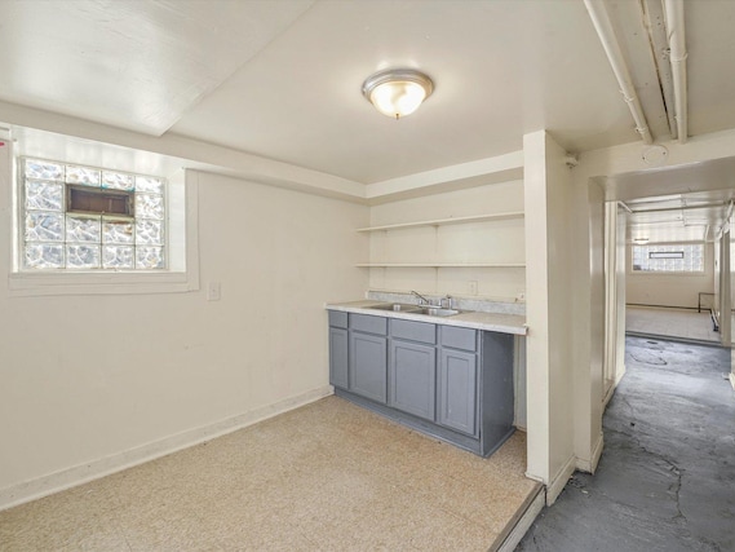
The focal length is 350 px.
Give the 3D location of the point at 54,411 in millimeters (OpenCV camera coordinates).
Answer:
(-1842, 798, 2023)

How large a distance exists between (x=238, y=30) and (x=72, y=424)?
7.77 ft

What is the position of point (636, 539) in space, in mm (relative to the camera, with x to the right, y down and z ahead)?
(1393, 1368, 1861)

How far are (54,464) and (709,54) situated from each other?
12.3 feet

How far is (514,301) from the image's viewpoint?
2938 mm

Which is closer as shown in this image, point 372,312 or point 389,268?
point 372,312

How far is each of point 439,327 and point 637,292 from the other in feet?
33.6

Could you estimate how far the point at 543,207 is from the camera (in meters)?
2.09

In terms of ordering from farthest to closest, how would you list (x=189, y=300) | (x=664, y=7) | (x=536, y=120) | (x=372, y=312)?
(x=372, y=312) > (x=189, y=300) > (x=536, y=120) > (x=664, y=7)

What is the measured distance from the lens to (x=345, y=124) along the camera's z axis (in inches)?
83.3

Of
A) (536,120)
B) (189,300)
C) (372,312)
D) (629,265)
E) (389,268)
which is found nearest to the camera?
(536,120)

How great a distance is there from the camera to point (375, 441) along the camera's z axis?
2.63 metres

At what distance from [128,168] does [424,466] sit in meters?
2.87

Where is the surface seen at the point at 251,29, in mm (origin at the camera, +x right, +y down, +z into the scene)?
(-407, -860, 1215)

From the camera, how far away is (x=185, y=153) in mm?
2308

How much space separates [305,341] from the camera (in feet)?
11.0

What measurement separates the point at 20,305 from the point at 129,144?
3.60 feet

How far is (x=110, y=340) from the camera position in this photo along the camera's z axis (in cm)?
222

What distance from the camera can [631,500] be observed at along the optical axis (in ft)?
7.14

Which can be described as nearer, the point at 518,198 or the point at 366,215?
the point at 518,198

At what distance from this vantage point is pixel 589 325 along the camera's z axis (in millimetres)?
2475

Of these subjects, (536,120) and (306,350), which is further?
(306,350)

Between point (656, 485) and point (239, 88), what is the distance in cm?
342
